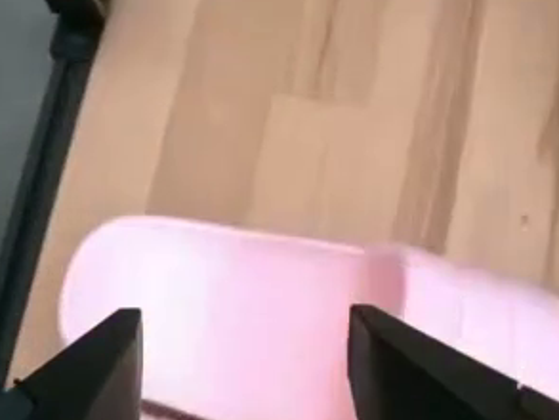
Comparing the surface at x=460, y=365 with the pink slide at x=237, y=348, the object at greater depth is the pink slide at x=237, y=348.
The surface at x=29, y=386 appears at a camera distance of 0.068 metres.
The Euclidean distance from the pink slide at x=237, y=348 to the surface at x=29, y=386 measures 0.189 metres.
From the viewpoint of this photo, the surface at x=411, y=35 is 0.320 metres away.
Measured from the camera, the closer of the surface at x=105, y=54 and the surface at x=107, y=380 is the surface at x=107, y=380.
